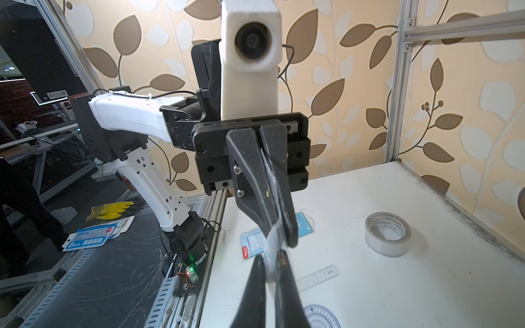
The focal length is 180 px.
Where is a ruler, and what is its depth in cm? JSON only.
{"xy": [329, 272], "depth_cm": 44.0}
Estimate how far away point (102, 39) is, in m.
0.577
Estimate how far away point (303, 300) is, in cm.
40.2
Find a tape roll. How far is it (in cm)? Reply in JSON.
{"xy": [380, 221], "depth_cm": 48.9}
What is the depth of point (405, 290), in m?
0.377
